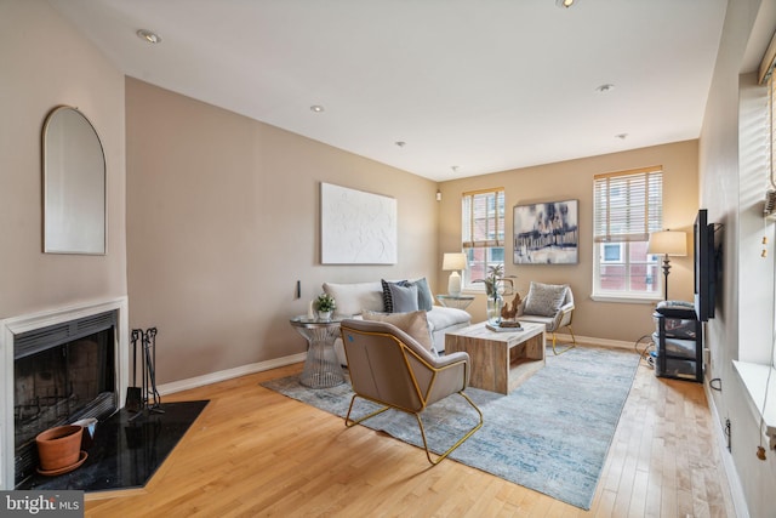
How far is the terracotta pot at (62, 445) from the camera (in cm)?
195.8
